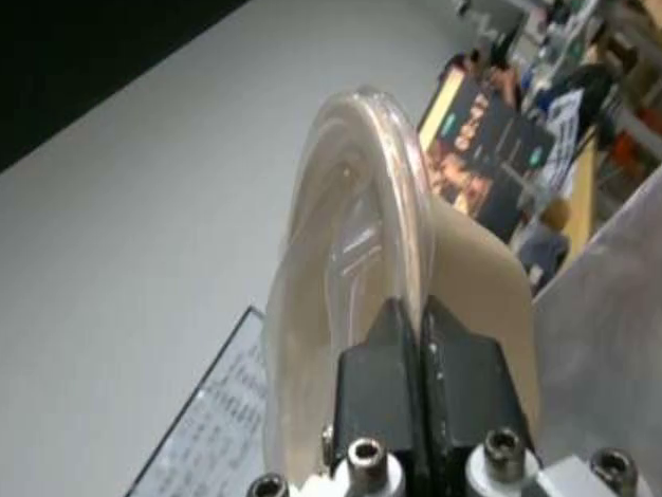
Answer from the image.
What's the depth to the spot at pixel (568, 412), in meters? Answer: About 0.37 m
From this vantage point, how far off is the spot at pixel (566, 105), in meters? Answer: About 1.43 m
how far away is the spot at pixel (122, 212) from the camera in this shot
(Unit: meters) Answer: About 3.09 m
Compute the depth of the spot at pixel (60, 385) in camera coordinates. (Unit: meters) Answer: About 2.48 m
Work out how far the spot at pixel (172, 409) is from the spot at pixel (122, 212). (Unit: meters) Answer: About 1.01 m
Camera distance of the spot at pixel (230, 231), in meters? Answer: About 3.28 m
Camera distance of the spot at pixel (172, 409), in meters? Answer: About 2.58 m
